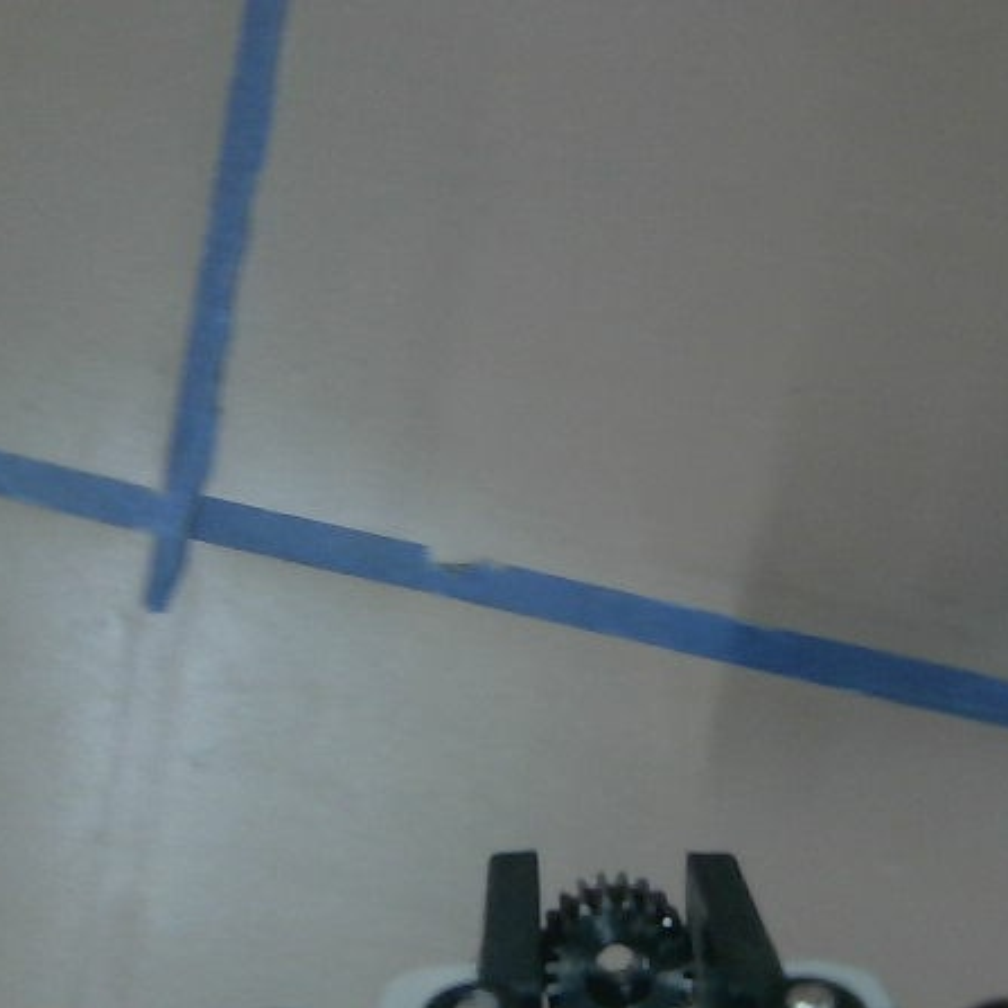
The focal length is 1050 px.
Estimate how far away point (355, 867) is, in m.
0.235
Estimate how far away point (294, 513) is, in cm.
22.8
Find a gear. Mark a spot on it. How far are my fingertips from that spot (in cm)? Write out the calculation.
Where the fingertips would meet: at (611, 918), depth ≈ 16.0 cm
Gear: at (616, 945), depth ≈ 13.6 cm
Forward = object depth − fingertip depth = 13.6 − 16.0 = -2.4 cm
Right of the fingertips ≈ -0.1 cm
Down from the fingertips ≈ -0.5 cm
Straight-line distance = √(forward² + right² + down²) = √((-2.4)² + (-0.1)² + (-0.5)²) = 2.5 cm
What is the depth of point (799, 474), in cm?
21.8
